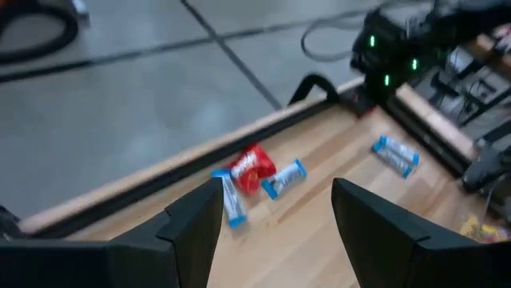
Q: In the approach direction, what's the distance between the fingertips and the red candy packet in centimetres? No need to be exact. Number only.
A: 30
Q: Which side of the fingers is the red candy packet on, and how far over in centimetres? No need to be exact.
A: 2 left
